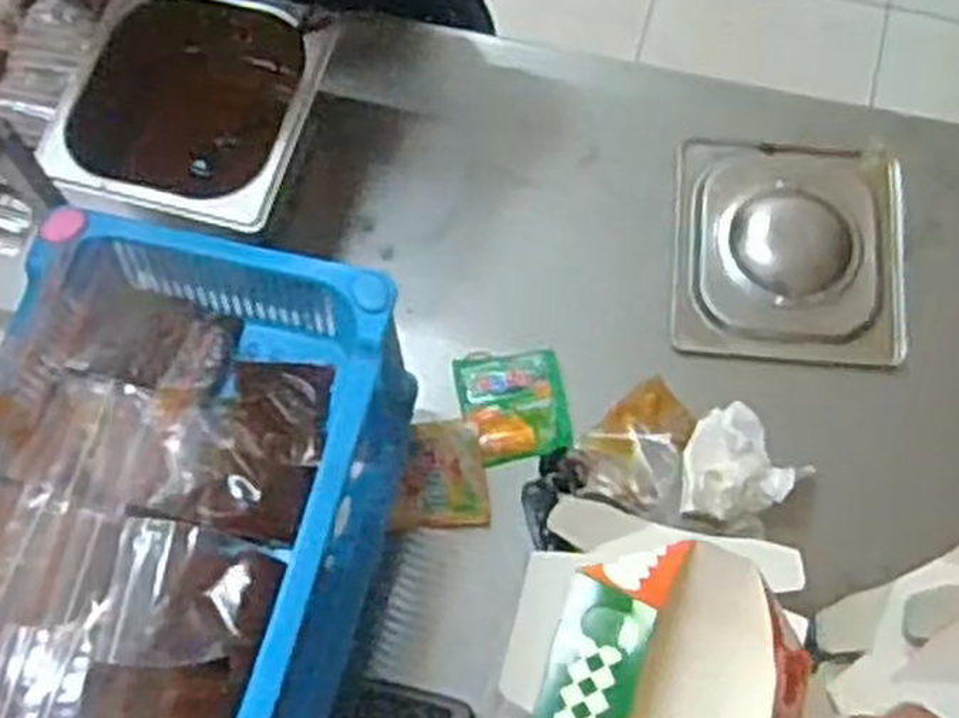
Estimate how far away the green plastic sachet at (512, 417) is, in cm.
75.2
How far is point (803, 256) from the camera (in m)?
0.782
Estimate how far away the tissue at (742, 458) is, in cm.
71.2
